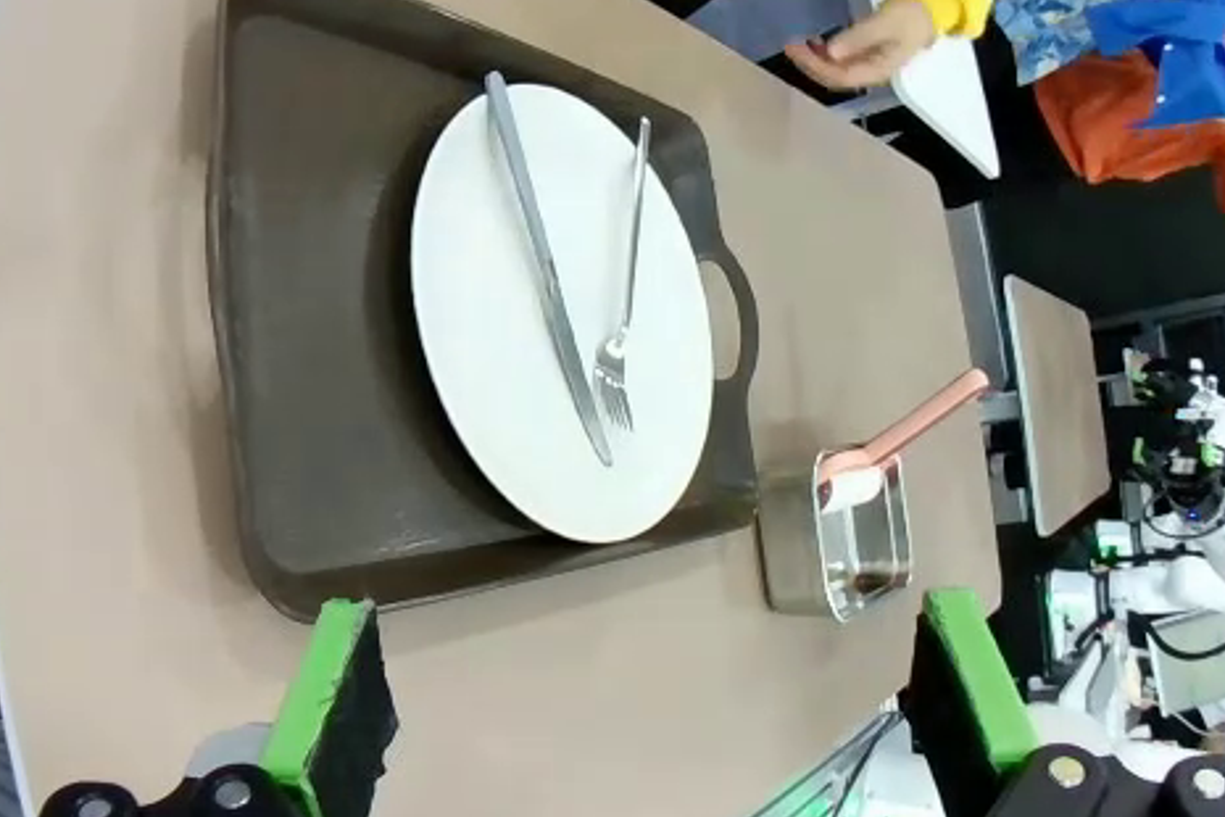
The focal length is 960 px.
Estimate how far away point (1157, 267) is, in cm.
392.4
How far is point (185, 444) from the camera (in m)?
0.34
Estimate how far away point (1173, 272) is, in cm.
387.7
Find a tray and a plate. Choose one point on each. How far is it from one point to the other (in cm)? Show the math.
Tray: pixel (341, 75), depth ~ 43.4 cm
Plate: pixel (488, 346), depth ~ 46.7 cm
Difference in the image plane ~ 14.8 cm
Depth difference = 46.7 - 43.4 = 3.3 cm
Total distance = sqrt(difference in the image plane**2 + depth difference**2) = sqrt(14.8**2 + 3.3**2) = 15.2 cm
